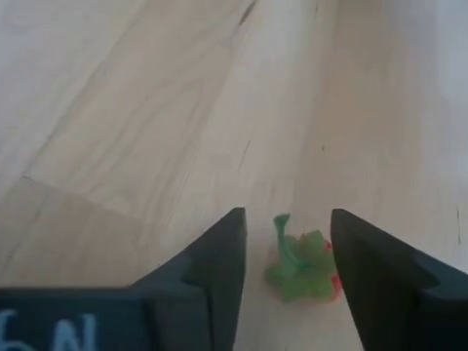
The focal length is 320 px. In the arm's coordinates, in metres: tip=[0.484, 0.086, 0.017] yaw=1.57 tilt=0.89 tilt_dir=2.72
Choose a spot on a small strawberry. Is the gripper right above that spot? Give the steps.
Small strawberry: at (301, 268)
Spot straight below the gripper: (269, 235)
Gap right in the picture ≈ 0.012 m
Gap up in the picture ≈ -0.012 m
Picture right, in the arm's axes = (cos(yaw), sin(yaw)) = (cos(1.57), sin(1.57)) = (0.001, 1.000)
Picture up, in the arm's axes = (-sin(yaw), cos(yaw)) = (-1.000, 0.001)
Move = gap right · picture right + gap up · picture up = 0.012 · (0.001, 1.000) + (-0.012) · (-1.000, 0.001) = (0.012, 0.012) m
New position = tip + move = (0.484, 0.086) + (0.012, 0.012) = (0.496, 0.098) m
Distance to move = √(0.012² + 0.012²) = 0.017 m
Lined up (within 0.02 m)? 0.017 < 0.02, so yes
